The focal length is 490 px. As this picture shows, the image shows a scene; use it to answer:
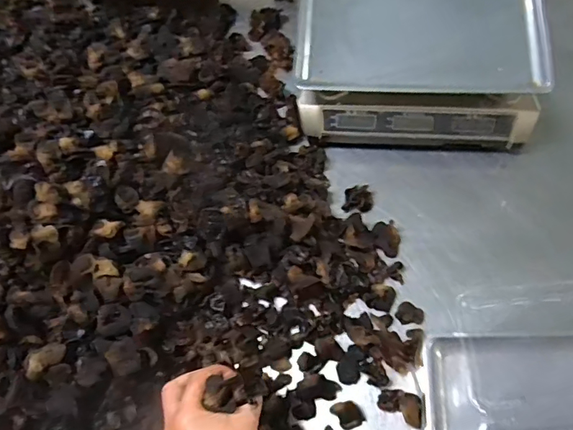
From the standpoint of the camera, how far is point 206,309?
2.081ft

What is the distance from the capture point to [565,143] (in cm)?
70.4

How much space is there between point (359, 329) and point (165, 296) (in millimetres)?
241

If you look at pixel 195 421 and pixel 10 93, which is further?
pixel 10 93

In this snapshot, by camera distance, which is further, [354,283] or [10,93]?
[10,93]

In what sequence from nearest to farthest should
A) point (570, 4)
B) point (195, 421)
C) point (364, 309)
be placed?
point (195, 421) → point (364, 309) → point (570, 4)

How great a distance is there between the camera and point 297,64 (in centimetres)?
68.6

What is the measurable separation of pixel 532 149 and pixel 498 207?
11.3 cm

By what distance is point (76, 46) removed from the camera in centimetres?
85.2

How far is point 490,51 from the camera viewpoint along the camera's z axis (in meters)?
0.679

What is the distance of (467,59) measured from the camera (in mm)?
684

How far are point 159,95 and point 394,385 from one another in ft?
1.752

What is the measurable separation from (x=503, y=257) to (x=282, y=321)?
1.032ft

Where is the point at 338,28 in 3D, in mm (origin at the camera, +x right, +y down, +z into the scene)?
(79, -258, 721)

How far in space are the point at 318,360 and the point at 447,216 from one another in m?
0.278

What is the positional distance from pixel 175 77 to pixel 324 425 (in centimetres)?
53.6

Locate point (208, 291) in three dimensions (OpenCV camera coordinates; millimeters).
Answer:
(-96, 103, 646)

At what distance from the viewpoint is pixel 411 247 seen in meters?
0.668

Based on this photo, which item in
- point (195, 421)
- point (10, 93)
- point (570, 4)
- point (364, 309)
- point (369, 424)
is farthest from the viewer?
point (570, 4)

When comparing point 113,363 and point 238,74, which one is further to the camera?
point 238,74

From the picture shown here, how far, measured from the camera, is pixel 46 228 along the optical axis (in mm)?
605

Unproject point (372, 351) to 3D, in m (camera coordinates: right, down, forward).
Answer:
(0.112, 0.174, 0.593)

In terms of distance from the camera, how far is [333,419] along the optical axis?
0.572 meters
